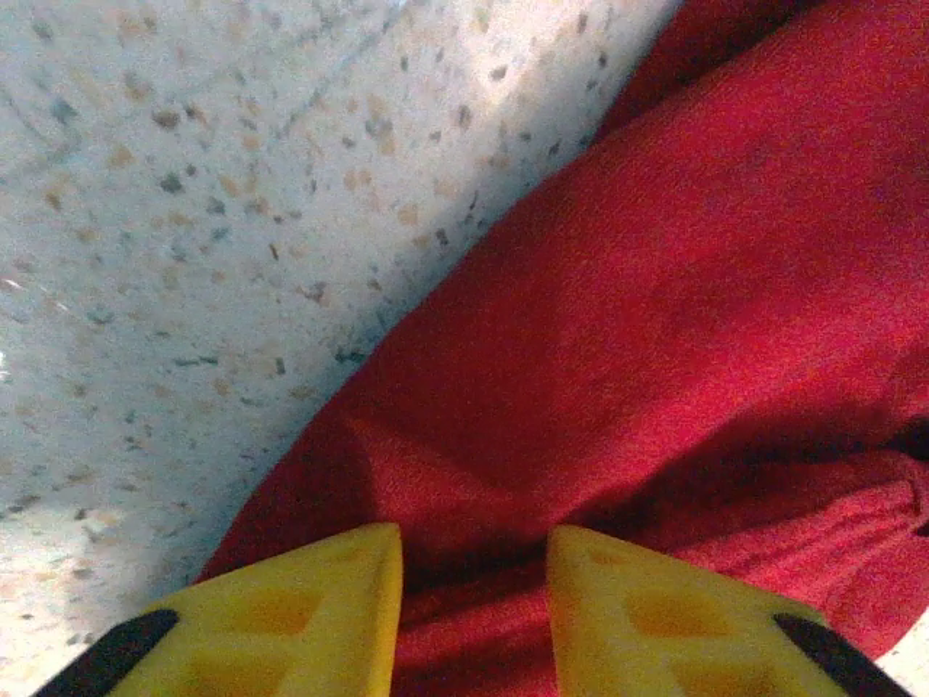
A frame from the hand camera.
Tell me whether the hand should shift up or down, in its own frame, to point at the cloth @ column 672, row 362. up
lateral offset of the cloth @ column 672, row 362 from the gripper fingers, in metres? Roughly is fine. 0.04 to the right
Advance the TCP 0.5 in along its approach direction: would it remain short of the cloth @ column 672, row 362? yes
